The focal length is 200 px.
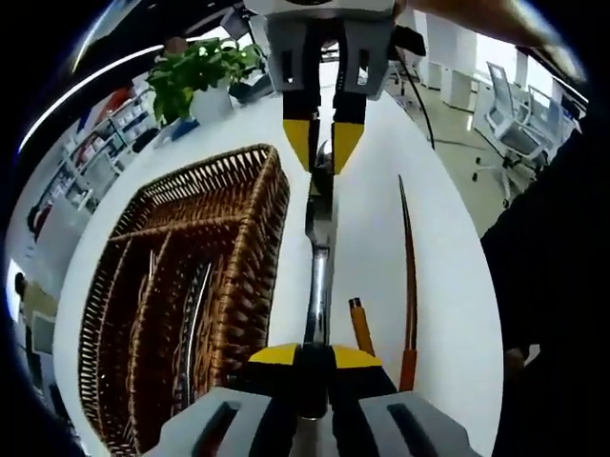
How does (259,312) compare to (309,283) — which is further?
(309,283)

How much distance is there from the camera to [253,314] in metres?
0.118

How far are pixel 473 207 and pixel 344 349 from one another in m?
1.400

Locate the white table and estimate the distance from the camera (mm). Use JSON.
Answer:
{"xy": [448, 305], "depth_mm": 119}

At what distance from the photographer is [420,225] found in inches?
6.26

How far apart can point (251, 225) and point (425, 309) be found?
13.1 centimetres

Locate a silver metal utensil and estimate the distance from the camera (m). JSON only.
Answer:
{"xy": [319, 257], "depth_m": 0.150}

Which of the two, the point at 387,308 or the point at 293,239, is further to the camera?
the point at 293,239

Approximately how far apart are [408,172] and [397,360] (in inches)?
7.36

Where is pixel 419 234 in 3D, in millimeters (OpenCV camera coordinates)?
(87, -10, 154)

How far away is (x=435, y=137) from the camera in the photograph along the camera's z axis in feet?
4.798

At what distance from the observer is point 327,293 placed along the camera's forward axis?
0.448 feet

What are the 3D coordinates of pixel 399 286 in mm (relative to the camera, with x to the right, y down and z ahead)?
(60, 28, 134)

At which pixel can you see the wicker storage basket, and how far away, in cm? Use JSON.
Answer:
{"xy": [272, 219], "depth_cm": 15.9}

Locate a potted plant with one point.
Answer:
[195, 71]

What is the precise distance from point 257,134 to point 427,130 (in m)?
1.934

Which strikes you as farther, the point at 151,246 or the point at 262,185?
the point at 151,246

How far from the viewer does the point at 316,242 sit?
156 mm

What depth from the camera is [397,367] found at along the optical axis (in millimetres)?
105

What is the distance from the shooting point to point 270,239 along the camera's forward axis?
0.155 meters

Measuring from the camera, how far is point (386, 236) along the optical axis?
0.520ft
